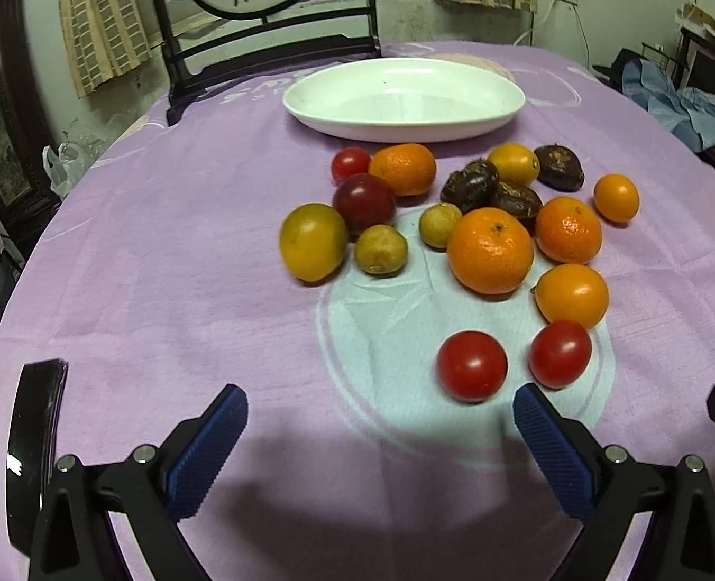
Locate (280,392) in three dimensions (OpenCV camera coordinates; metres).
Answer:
(-0.036, 0.047, 0.143)

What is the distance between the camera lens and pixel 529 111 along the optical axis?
302mm

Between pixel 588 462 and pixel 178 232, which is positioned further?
pixel 178 232

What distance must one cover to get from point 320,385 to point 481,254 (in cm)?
9.7

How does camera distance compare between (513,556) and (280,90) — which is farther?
(280,90)

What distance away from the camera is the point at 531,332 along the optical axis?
0.482 feet

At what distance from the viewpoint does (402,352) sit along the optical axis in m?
0.15

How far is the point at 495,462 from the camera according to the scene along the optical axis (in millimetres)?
112

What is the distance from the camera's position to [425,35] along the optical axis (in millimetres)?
863

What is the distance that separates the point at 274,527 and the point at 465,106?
39.2cm

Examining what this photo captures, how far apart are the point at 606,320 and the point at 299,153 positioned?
0.27 m

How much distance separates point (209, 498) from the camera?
11.4 cm

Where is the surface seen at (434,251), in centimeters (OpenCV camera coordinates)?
(4.5, -2.3, 18.6)

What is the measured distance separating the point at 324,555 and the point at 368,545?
0.02 meters

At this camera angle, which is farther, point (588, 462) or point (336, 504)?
point (336, 504)

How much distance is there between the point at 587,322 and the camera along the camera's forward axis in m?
0.13

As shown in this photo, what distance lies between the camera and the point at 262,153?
0.28 m
